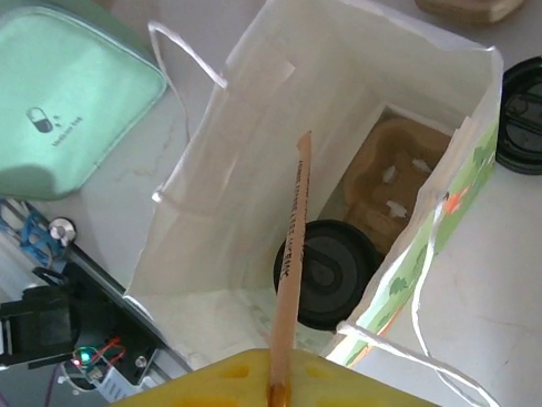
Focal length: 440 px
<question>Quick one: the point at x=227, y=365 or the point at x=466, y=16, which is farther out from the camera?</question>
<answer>the point at x=466, y=16</answer>
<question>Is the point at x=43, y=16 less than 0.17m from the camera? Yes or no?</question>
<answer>no</answer>
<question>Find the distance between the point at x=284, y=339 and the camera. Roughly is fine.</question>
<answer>approximately 0.09m</answer>
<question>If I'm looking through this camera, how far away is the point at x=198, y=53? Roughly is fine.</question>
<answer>approximately 0.57m</answer>
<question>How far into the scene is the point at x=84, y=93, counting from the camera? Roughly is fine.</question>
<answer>approximately 0.50m</answer>
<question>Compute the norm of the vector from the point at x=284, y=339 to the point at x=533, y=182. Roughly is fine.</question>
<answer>approximately 0.39m</answer>
